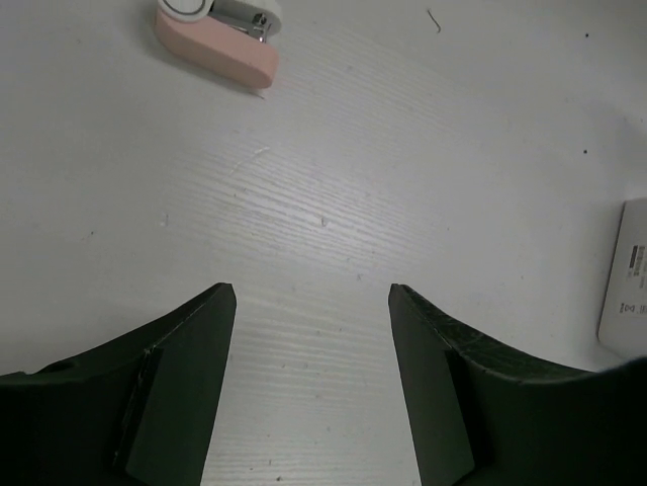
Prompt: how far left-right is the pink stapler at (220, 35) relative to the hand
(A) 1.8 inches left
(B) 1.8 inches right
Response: A

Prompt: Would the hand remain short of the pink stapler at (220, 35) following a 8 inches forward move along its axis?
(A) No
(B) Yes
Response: A

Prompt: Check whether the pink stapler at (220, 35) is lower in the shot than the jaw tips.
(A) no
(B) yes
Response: A

